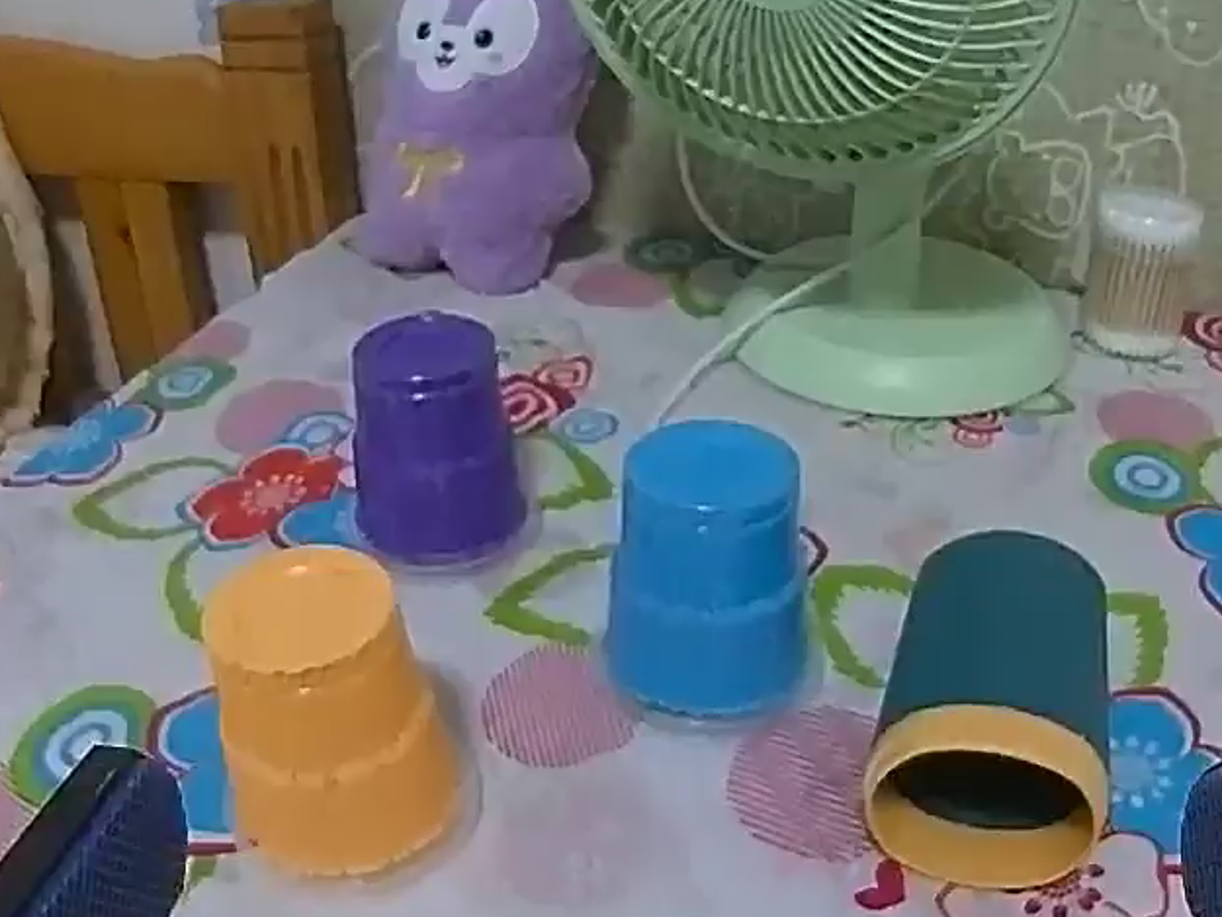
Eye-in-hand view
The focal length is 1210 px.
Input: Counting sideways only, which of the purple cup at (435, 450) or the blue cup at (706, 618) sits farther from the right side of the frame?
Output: the purple cup
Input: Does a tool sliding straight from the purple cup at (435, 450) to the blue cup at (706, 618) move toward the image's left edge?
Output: no
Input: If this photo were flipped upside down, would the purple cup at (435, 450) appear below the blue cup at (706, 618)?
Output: yes
